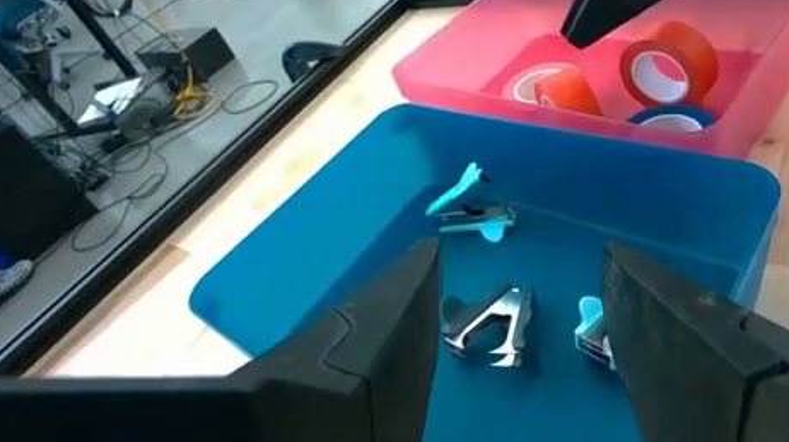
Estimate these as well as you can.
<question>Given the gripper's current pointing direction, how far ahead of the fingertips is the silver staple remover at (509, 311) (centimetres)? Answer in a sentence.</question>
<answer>The axial distance from the jaws to the silver staple remover at (509, 311) is 14.7 centimetres.</answer>
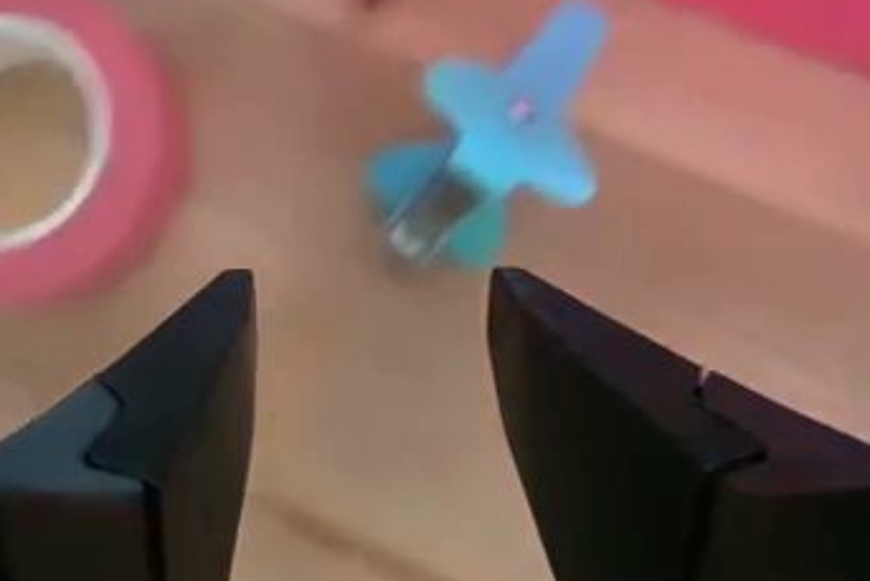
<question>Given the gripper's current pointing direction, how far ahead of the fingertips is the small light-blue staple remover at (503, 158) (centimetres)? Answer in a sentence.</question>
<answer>The axial distance from the jaws to the small light-blue staple remover at (503, 158) is 2.4 centimetres.</answer>
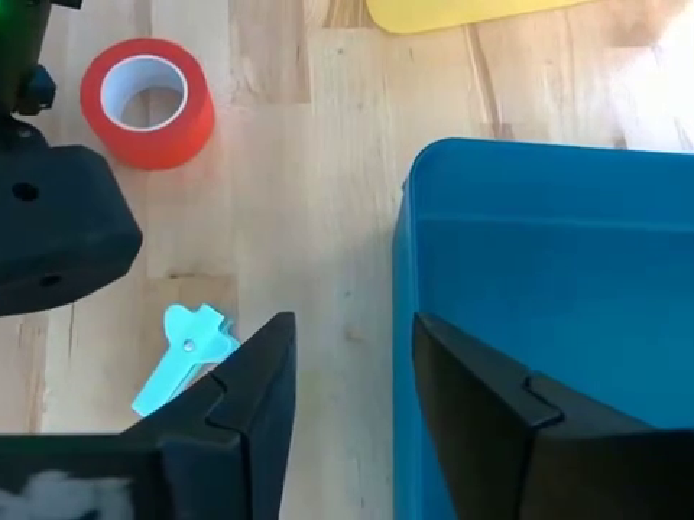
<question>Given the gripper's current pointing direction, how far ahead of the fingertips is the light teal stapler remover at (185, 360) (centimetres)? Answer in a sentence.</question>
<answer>The axial distance from the jaws to the light teal stapler remover at (185, 360) is 7.7 centimetres.</answer>
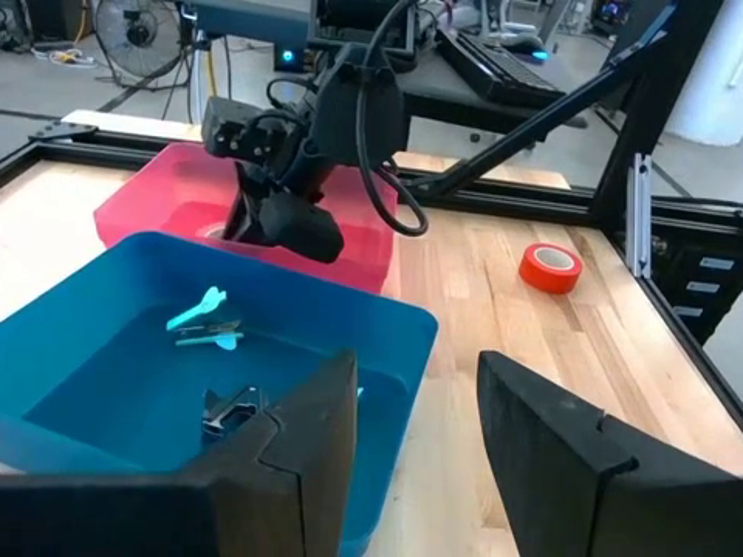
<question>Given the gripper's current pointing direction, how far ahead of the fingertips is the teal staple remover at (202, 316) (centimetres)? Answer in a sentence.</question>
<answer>The axial distance from the jaws to the teal staple remover at (202, 316) is 26.9 centimetres.</answer>
